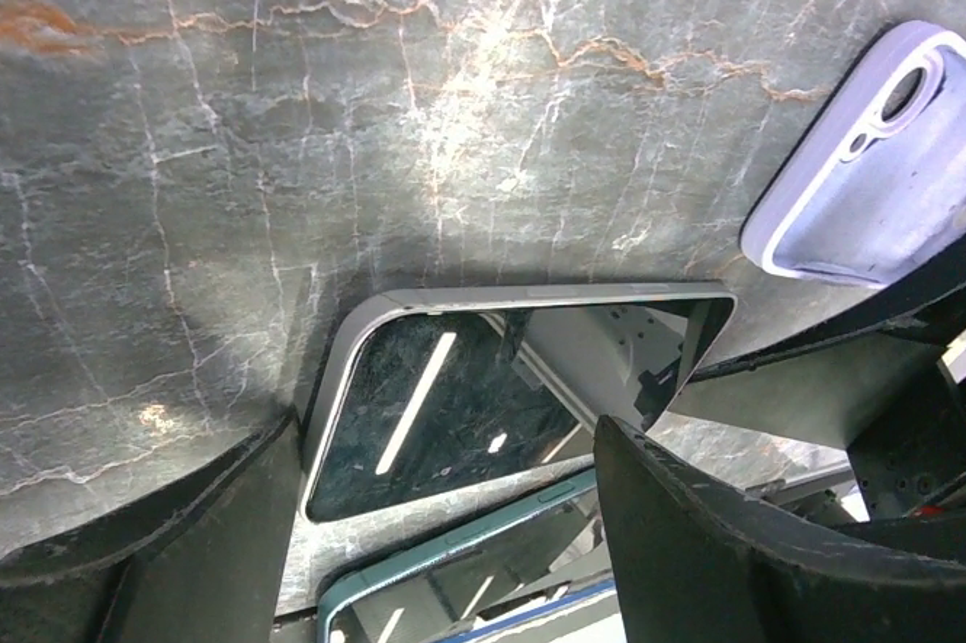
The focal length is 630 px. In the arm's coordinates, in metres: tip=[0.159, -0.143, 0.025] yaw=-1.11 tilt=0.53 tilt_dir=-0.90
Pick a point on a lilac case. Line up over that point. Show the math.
Lilac case: at (902, 167)
Going straight down, the gripper lands at: (422, 393)
Error right in the picture: about 0.188 m
Error up in the picture: about 0.012 m
Picture right, in the arm's axes = (cos(yaw), sin(yaw)) = (cos(-1.11), sin(-1.11)) = (0.445, -0.896)
Picture up, in the arm's axes = (-sin(yaw), cos(yaw)) = (0.896, 0.445)
Move = error right * picture right + error up * picture up = 0.188 * (0.445, -0.896) + 0.012 * (0.896, 0.445) = (0.094, -0.163) m
Goal = tip + move = (0.159, -0.143) + (0.094, -0.163) = (0.253, -0.306) m
Distance to move = sqrt(0.094^2 + (-0.163)^2) = 0.188 m
Lined up before the move (within 0.02 m)? 0.188 >= 0.02, so no
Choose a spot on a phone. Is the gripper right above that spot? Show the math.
Phone: at (504, 565)
Going straight down, the gripper lands at: (422, 393)
Error right in the picture: about 0.031 m
Error up in the picture: about -0.124 m
Picture right, in the arm's axes = (cos(yaw), sin(yaw)) = (cos(-1.11), sin(-1.11)) = (0.445, -0.896)
Picture up, in the arm's axes = (-sin(yaw), cos(yaw)) = (0.896, 0.445)
Move = error right * picture right + error up * picture up = 0.031 * (0.445, -0.896) + (-0.124) * (0.896, 0.445) = (-0.097, -0.083) m
Goal = tip + move = (0.159, -0.143) + (-0.097, -0.083) = (0.062, -0.226) m
Distance to move = sqrt((-0.097)^2 + (-0.083)^2) = 0.128 m
Lined up (within 0.02 m)? 0.128 >= 0.02, so no
